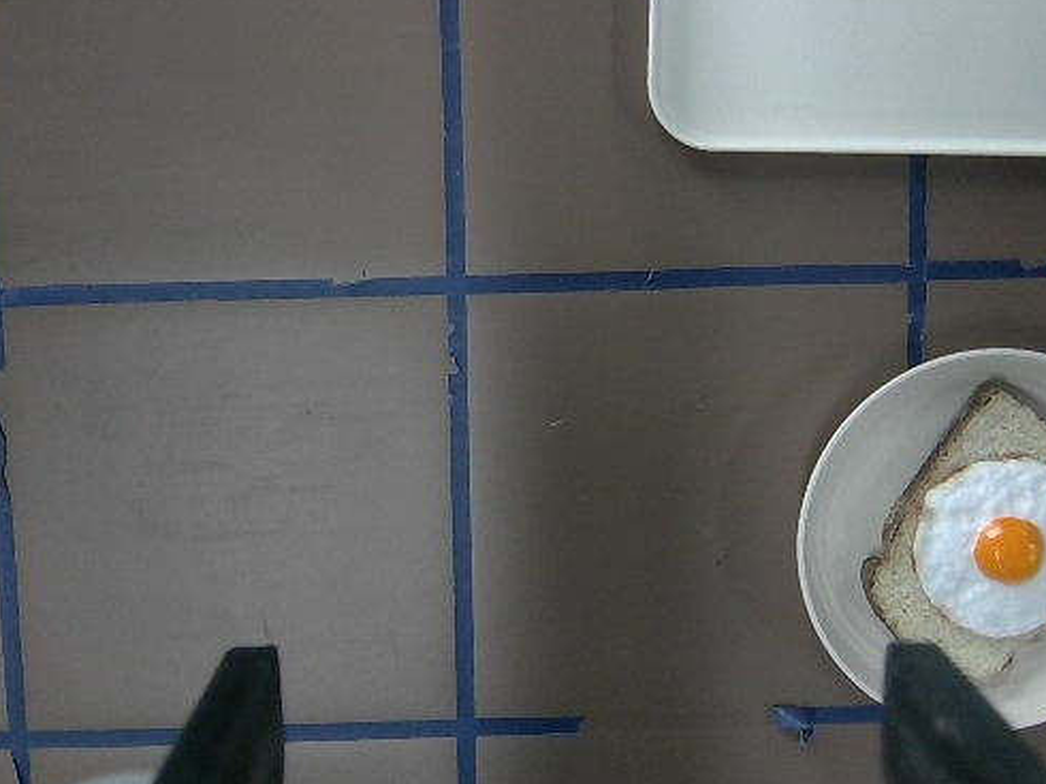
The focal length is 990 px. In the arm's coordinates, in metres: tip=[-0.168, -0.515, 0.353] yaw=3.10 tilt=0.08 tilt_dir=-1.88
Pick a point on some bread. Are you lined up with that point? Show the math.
Bread: pixel (995, 428)
Spot straight below the gripper: (512, 401)
Gap right in the image ~ 0.245 m
Gap up in the image ~ -0.017 m
Image right, in the arm's axes = (cos(yaw), sin(yaw)) = (cos(3.10), sin(3.10)) = (-0.999, 0.042)
Image up, in the arm's axes = (-sin(yaw), cos(yaw)) = (-0.042, -0.999)
Move = gap right * image right + gap up * image up = 0.245 * (-0.999, 0.042) + (-0.017) * (-0.042, -0.999) = (-0.244, 0.027) m
Target = tip + move = (-0.168, -0.515) + (-0.244, 0.027) = (-0.412, -0.488) m
Distance to move = sqrt((-0.244)**2 + 0.027**2) = 0.245 m
Lined up (within 0.02 m)? 0.245 >= 0.02, so no
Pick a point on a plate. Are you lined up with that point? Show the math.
Plate: pixel (886, 438)
Spot straight below the gripper: (512, 401)
Gap right in the image ~ 0.195 m
Gap up in the image ~ -0.023 m
Image right, in the arm's axes = (cos(yaw), sin(yaw)) = (cos(3.10), sin(3.10)) = (-0.999, 0.042)
Image up, in the arm's axes = (-sin(yaw), cos(yaw)) = (-0.042, -0.999)
Move = gap right * image right + gap up * image up = 0.195 * (-0.999, 0.042) + (-0.023) * (-0.042, -0.999) = (-0.194, 0.031) m
Target = tip + move = (-0.168, -0.515) + (-0.194, 0.031) = (-0.362, -0.484) m
Distance to move = sqrt((-0.194)**2 + 0.031**2) = 0.196 m
Lined up (within 0.02 m)? 0.196 >= 0.02, so no
